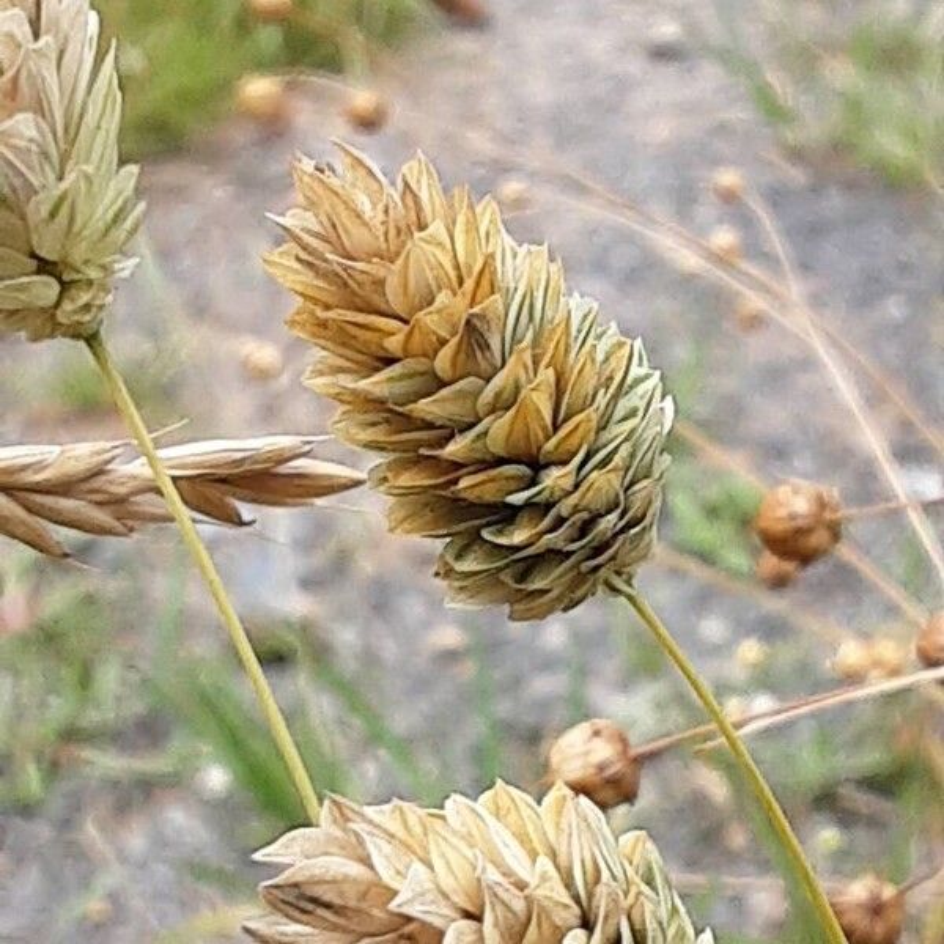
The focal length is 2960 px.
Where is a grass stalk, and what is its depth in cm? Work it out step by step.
Pixel: (208, 579)
Endpoints: (95, 334), (317, 820)
Size in pixels = sqrt((317 - 95)^2 + (820 - 334)^2) = 534 px
True size ≈ 3.2 cm
Distance = focal length * true size / size in pixels = 2960 * 3.2 / 534 = 17.7 cm
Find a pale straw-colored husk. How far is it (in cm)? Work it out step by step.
Pixel: (475, 387)
Endpoints: (306, 161), (622, 576)
Size in pixels = sqrt((622 - 306)^2 + (576 - 161)^2) = 522 px
True size ≈ 3.0 cm
Distance = focal length * true size / size in pixels = 2960 * 3.0 / 522 = 17.0 cm
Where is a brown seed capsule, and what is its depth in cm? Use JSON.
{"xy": [597, 762], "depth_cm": 23.2}
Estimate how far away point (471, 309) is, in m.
0.164
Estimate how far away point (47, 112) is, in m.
0.165
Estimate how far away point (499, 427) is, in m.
0.169
